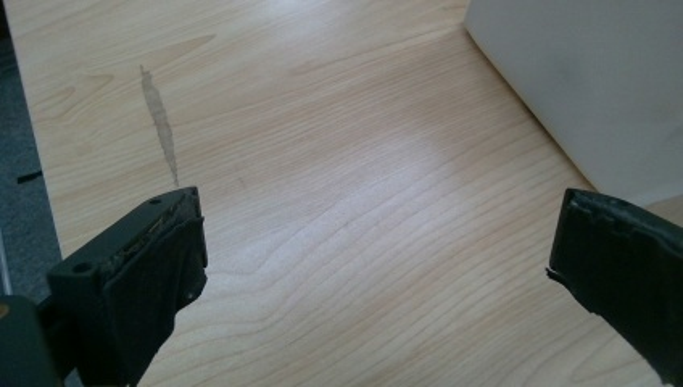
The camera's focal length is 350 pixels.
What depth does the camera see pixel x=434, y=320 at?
17.7 centimeters
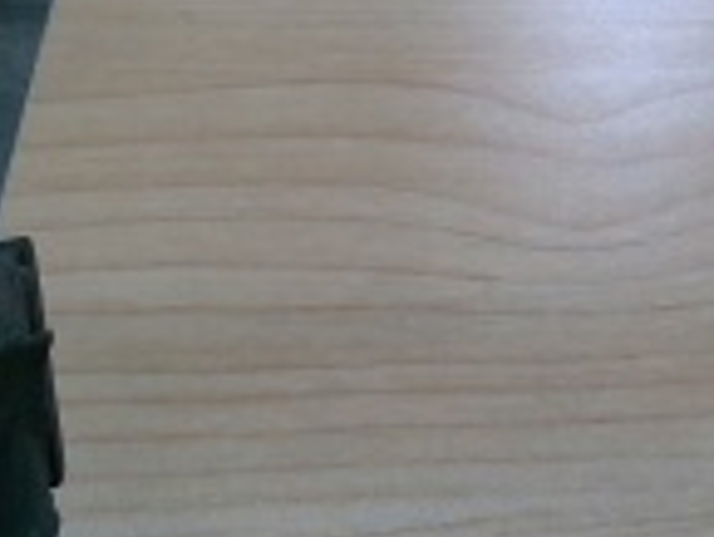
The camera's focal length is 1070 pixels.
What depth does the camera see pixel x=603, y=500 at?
12.8 centimeters
